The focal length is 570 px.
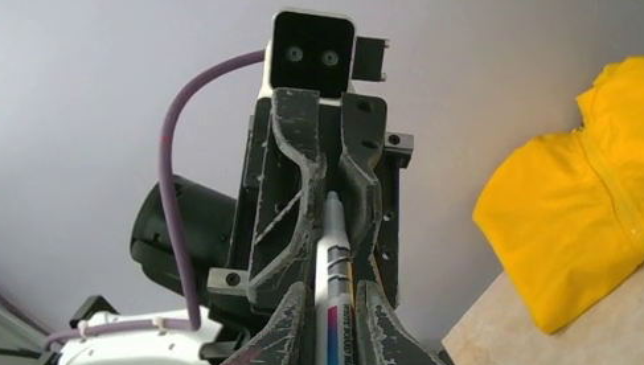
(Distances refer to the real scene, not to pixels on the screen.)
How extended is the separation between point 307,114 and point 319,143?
25 mm

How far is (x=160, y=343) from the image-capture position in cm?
42.4

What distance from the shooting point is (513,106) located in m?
0.736

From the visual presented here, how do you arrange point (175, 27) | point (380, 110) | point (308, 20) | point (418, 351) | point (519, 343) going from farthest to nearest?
point (175, 27) → point (519, 343) → point (308, 20) → point (380, 110) → point (418, 351)

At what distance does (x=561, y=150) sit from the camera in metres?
0.702

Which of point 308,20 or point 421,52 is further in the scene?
point 421,52

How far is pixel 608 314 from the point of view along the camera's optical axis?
20.38 inches

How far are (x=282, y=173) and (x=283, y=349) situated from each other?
14.1cm

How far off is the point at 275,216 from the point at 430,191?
0.557m

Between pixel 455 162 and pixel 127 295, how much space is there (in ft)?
1.534

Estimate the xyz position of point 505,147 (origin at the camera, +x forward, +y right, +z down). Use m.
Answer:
(0.746, 0.244, -0.046)

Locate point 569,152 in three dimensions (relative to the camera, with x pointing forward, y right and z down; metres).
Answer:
(0.694, 0.307, -0.037)

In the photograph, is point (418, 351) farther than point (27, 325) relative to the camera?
No

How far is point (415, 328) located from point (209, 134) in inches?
15.23

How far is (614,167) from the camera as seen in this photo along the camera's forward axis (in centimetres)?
60.2

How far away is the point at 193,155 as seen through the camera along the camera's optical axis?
2.352 feet

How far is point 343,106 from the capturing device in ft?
0.877

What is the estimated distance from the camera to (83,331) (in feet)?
1.568

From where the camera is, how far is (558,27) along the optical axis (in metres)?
0.718

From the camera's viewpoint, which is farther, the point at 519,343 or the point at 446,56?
the point at 446,56

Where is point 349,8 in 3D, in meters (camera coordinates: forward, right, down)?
(0.698, 0.035, -0.208)

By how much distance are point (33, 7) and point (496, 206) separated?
1.944ft

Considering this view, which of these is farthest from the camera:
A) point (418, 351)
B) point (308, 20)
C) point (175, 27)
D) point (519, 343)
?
point (175, 27)
